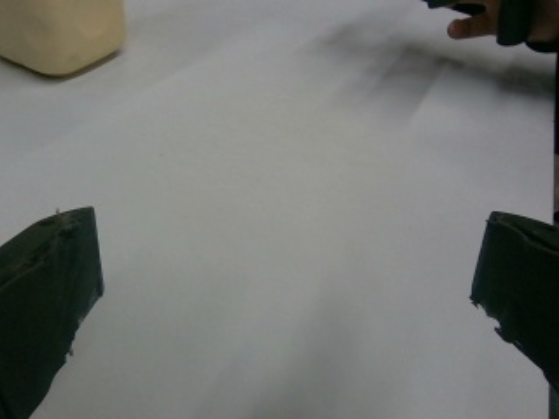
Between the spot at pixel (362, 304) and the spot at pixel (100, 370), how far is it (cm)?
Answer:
11 cm.
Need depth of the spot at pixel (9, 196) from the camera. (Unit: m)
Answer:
0.18 m.
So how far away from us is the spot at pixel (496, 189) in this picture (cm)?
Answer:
26 cm.
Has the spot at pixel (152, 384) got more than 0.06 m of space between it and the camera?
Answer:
Yes.
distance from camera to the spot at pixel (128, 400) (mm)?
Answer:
132 mm.
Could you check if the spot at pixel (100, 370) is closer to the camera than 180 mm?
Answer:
Yes.
